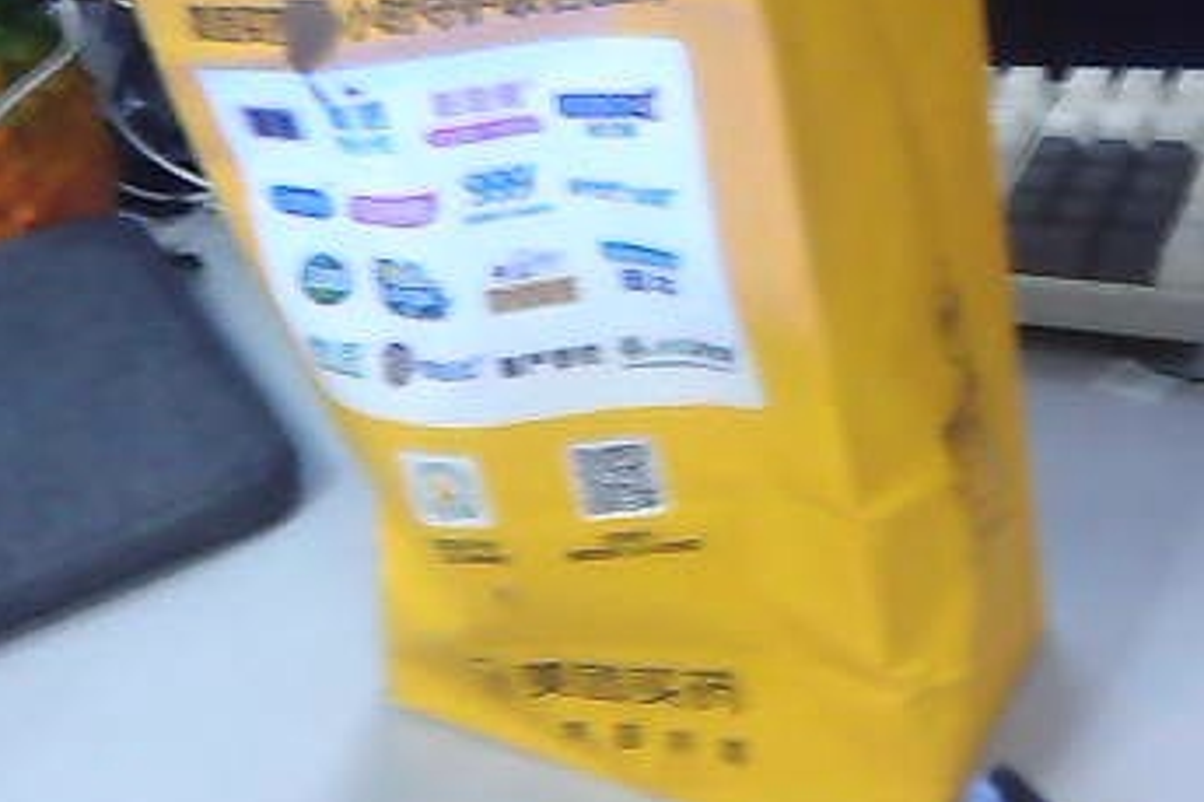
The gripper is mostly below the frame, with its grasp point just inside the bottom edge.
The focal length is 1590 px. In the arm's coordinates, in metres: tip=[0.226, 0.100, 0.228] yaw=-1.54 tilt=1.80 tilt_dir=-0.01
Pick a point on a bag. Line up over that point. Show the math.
Bag: at (589, 148)
Going straight down, the gripper lands: below the image
Error right in the image ≈ 0.017 m
Error up in the image ≈ 0.217 m
Image right, in the arm's axes = (cos(yaw), sin(yaw)) = (cos(-1.54), sin(-1.54)) = (0.031, -1.000)
Image up, in the arm's axes = (-sin(yaw), cos(yaw)) = (1.000, 0.031)
Move = error right × image right + error up × image up = 0.017 × (0.031, -1.000) + 0.217 × (1.000, 0.031) = (0.218, -0.010) m
New position = tip + move = (0.226, 0.100) + (0.218, -0.010) = (0.444, 0.090) m
Distance to move = √(0.218² + (-0.010)²) = 0.218 m
Lined up to begin with (within 0.02 m)? 0.218 ≥ 0.02, so no
